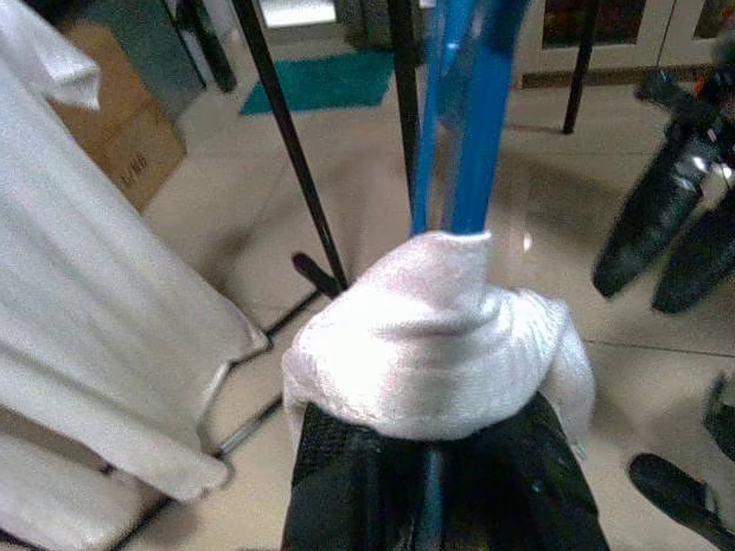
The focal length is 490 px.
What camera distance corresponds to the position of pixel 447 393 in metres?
0.06

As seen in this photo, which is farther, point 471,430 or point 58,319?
point 58,319

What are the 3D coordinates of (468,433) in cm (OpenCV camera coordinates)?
(1.3, 2.0, 6.1)

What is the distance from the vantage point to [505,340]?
0.205 feet

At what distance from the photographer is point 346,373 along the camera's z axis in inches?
2.46

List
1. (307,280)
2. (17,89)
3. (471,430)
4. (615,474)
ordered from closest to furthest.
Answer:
(471,430), (17,89), (615,474), (307,280)

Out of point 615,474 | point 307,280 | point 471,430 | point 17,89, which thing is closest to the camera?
point 471,430

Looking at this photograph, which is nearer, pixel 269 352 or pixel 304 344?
pixel 304 344

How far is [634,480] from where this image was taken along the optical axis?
29.04 inches

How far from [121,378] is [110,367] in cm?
2.6

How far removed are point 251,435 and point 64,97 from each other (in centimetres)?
63.4

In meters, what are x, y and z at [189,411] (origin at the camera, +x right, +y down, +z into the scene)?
(-0.307, 0.235, 0.822)

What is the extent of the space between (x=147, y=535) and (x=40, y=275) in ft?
1.75

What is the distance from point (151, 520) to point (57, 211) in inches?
22.99

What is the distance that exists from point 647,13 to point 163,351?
1.34 metres

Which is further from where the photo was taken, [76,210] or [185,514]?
[185,514]

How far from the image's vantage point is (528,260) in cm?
102.3

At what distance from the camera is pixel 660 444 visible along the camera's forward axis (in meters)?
0.78

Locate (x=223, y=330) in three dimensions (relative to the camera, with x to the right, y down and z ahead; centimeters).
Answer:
(-26.5, 10.1, 88.1)

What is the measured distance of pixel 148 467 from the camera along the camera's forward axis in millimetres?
670

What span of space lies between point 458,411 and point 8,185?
0.59m

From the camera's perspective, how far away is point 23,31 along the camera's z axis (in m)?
0.52

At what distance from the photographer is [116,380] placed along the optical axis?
639mm
